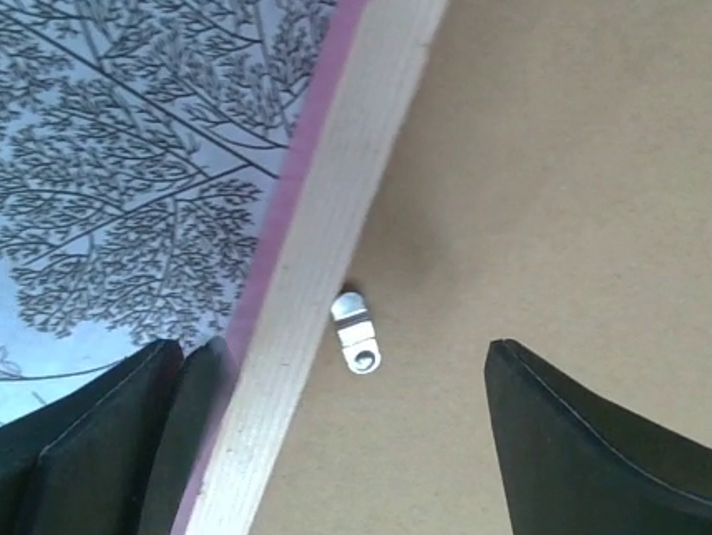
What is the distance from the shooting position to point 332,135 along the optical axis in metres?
0.143

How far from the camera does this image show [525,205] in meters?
0.173

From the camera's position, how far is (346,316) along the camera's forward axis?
171mm

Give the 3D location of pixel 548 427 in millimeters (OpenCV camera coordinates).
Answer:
(27, 23, 103)

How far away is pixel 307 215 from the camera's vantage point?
0.482 feet

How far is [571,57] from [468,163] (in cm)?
3.3

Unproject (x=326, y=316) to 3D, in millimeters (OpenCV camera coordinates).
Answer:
(-7, 11, 157)

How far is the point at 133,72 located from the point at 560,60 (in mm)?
93

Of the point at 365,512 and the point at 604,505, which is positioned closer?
the point at 604,505

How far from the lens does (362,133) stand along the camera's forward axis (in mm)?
145

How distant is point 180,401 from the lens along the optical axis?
0.444 ft

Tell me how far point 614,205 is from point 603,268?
1.7 cm

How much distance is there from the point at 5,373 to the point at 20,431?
77 millimetres

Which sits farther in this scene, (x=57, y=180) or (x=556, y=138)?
(x=556, y=138)

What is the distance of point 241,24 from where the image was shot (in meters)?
0.141

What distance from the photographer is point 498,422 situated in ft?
0.451

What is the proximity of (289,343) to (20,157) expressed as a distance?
6.7 centimetres

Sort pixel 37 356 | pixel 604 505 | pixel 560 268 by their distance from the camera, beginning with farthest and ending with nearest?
pixel 560 268
pixel 37 356
pixel 604 505

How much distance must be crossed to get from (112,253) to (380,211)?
60 mm

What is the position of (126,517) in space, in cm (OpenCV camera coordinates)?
(-3.4, 3.7, 10.4)

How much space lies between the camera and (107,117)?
0.467ft

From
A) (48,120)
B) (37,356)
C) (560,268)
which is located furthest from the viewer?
(560,268)

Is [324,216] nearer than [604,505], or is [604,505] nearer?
[604,505]
